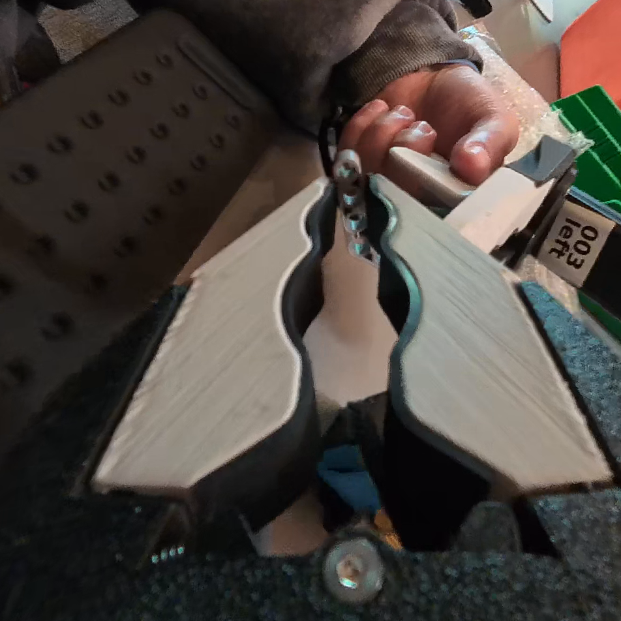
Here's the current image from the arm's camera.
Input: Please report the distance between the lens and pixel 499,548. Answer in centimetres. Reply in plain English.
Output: Pixel 499,548 sits about 5.9 centimetres away.
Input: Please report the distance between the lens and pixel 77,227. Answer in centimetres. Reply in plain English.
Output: Pixel 77,227 sits about 21.8 centimetres away.
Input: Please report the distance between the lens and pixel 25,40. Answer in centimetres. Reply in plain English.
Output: Pixel 25,40 sits about 26.8 centimetres away.
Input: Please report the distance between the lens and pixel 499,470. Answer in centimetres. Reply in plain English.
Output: Pixel 499,470 sits about 6.6 centimetres away.
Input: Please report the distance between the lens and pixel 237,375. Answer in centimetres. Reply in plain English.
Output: Pixel 237,375 sits about 8.1 centimetres away.
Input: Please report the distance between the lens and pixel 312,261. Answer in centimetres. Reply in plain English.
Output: Pixel 312,261 sits about 10.3 centimetres away.
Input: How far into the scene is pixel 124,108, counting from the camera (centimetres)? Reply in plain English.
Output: About 24.8 centimetres from the camera.
